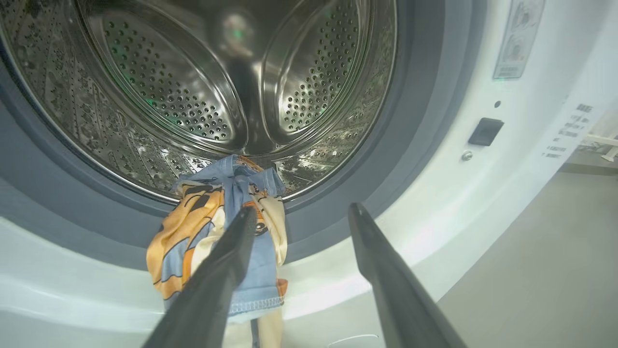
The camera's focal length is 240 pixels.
sensor-to-perforated steel drum located at (159, 87) distance: 440mm
point-to-point distance the perforated steel drum located at (159, 87)–the spot at pixel (133, 313): 395mm
the spot at pixel (351, 284) depth: 261mm
nearer the camera, the spot at pixel (133, 313) or the spot at pixel (291, 39): the spot at pixel (133, 313)
closer: the spot at pixel (47, 211) or the spot at pixel (283, 65): the spot at pixel (47, 211)
depth reading for the spot at pixel (497, 80): 151mm
